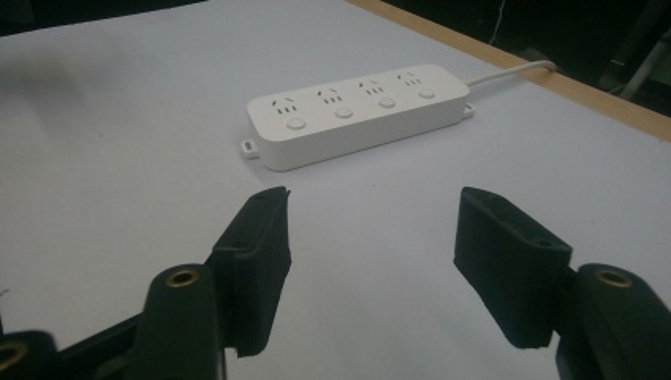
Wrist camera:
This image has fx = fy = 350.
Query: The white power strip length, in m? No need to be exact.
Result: 0.20 m
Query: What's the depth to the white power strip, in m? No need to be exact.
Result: 0.28 m
